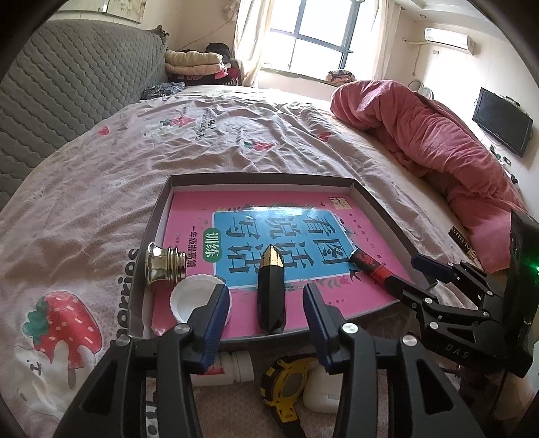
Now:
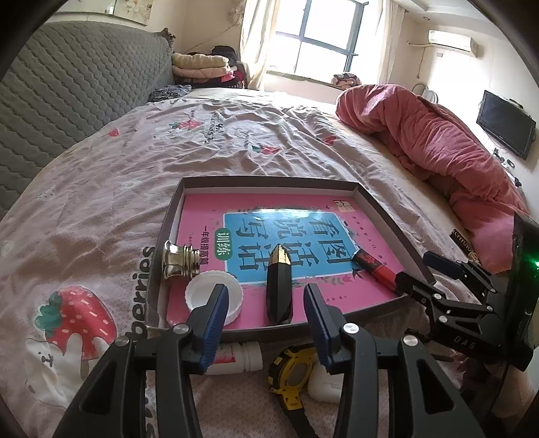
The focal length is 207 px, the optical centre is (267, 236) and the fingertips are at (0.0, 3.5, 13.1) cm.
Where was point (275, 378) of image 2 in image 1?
[268, 390]
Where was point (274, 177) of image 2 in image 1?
[266, 173]
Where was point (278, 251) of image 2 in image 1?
[270, 252]
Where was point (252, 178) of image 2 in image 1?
[244, 175]
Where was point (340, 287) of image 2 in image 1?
[336, 289]
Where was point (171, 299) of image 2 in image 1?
[156, 306]
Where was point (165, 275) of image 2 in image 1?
[148, 280]
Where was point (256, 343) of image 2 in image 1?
[246, 353]
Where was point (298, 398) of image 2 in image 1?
[293, 409]
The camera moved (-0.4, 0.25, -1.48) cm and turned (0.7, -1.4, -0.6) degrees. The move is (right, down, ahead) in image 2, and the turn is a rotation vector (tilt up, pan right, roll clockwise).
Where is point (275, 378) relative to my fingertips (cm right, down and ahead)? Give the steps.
In image 1: (268, 390)
Lens distortion: too large to triangulate
Depth by eye ≈ 13.1 cm
Right of the camera ≈ 0.6 cm
Down from the camera ≈ 10.9 cm
Offset = (right, down, depth) − fingertips = (0.6, 10.9, 13.1) − (0.0, 3.5, 13.1) = (0.6, 7.4, 0.0) cm
If I closed now, would that point be between the fingertips? no
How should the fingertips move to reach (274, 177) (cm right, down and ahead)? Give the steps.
In image 1: (266, 173)
Lens distortion: small
With the camera's turn undone = (266, 173) rotated by (-0.7, 1.4, 0.6) degrees = (272, 176)
Shift in x = 272 − 274 = -2 px, too small to triangulate
Depth by eye ≈ 31.0 cm
Right of the camera ≈ 0.9 cm
Down from the camera ≈ -9.0 cm
Offset = (right, down, depth) − fingertips = (0.9, -9.0, 31.0) − (0.0, 3.5, 13.1) = (0.9, -12.5, 17.9) cm
If I closed now, would that point be between the fingertips? no
